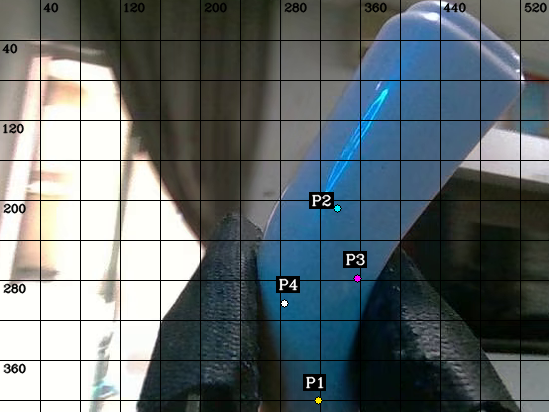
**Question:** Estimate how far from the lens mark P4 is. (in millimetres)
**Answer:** about 70 mm

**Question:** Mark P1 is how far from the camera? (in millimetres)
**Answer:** about 72 mm

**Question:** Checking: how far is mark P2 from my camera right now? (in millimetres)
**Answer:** about 68 mm

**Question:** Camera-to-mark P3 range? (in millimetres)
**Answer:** about 69 mm

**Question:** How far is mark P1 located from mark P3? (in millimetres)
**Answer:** about 24 mm

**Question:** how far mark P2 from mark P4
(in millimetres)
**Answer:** about 19 mm

